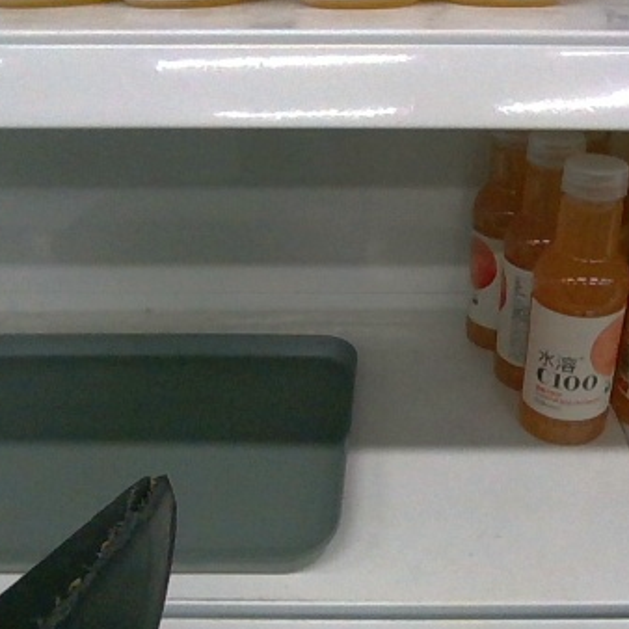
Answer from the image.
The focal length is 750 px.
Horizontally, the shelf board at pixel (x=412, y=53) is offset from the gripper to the left.
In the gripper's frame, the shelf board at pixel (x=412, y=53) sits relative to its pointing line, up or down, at 21 mm up.
